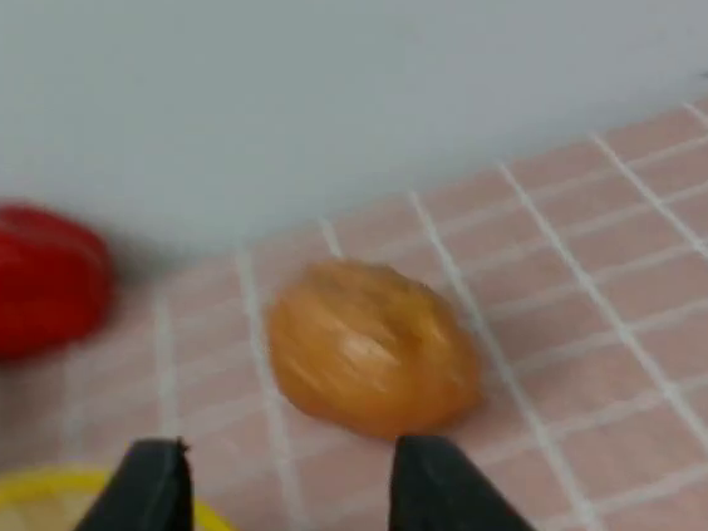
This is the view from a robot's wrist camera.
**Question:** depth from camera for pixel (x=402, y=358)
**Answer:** 0.404 metres

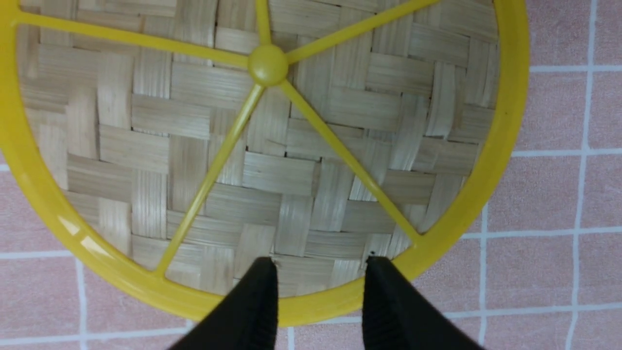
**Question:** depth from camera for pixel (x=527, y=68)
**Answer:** 0.189 metres

